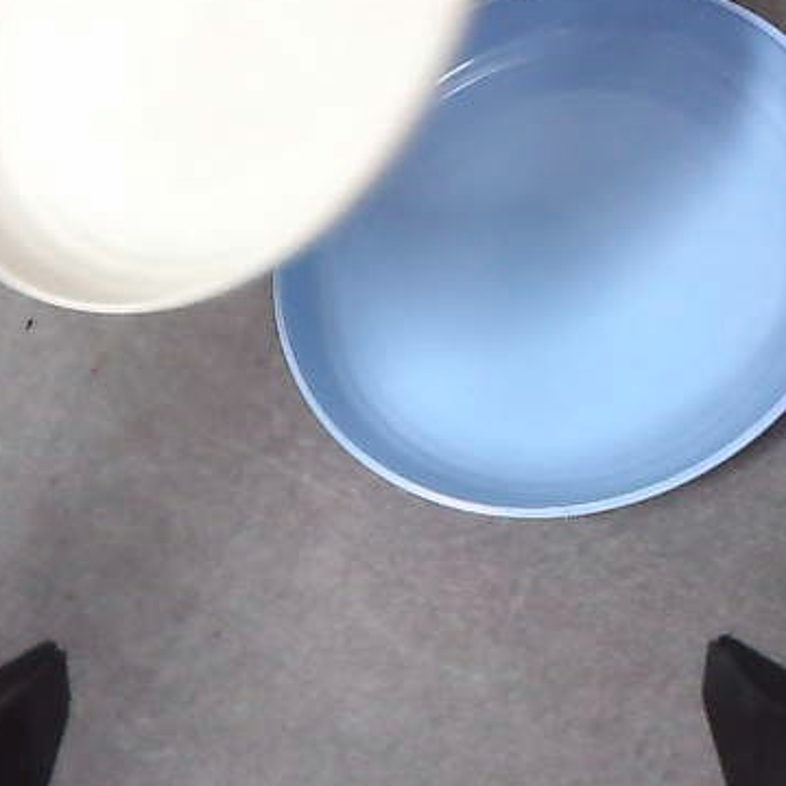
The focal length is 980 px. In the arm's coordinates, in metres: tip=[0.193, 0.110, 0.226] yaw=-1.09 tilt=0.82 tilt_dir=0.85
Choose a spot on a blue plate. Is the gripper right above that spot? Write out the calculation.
Blue plate: at (594, 280)
Where the gripper would land: (626, 767)
Error right in the picture ~ 0.005 m, after correcting for the viewing angle (in raw pixels, the point is left of the landing spot)
Error up in the picture ~ 0.162 m
Picture right, in the arm's axes = (cos(yaw), sin(yaw)) = (cos(-1.09), sin(-1.09)) = (0.462, -0.887)
Picture up, in the arm's axes = (-sin(yaw), cos(yaw)) = (0.887, 0.462)
Move = error right * picture right + error up * picture up = 0.005 * (0.462, -0.887) + 0.162 * (0.887, 0.462) = (0.146, 0.070) m
New position = tip + move = (0.193, 0.110) + (0.146, 0.070) = (0.339, 0.180) m
Length of the move = sqrt(0.146**2 + 0.070**2) = 0.162 m
Lined up (within 0.02 m)? 0.162 >= 0.02, so no
